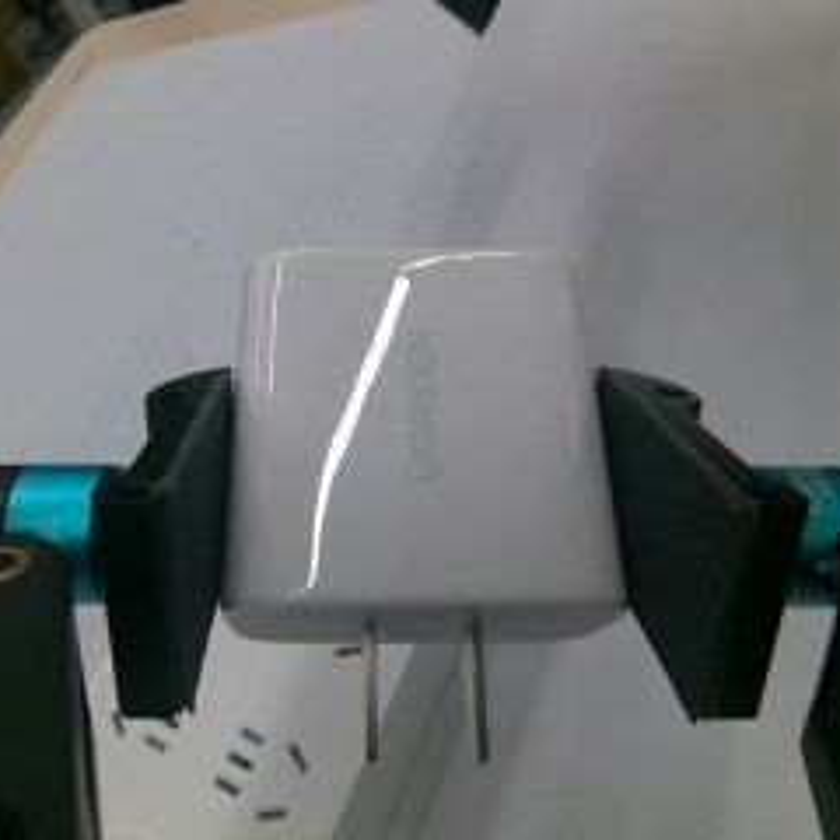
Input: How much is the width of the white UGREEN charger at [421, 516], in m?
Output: It measures about 0.040 m.
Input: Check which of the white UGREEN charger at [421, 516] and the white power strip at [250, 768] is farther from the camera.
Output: The white power strip is further.
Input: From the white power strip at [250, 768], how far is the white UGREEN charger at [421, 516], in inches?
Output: Estimated: 5.4 in.
